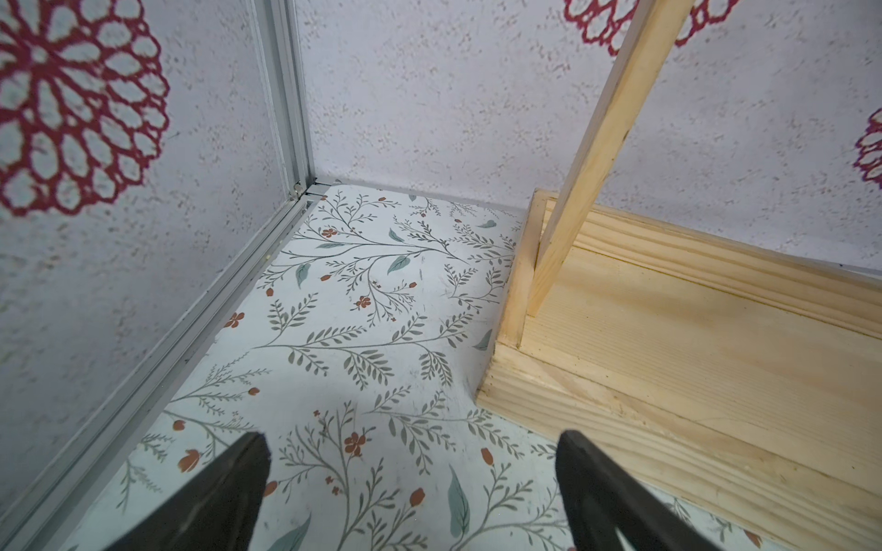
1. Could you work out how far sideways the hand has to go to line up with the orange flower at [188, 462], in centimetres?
13.6 left
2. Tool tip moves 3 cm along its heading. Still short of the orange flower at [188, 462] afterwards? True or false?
True.
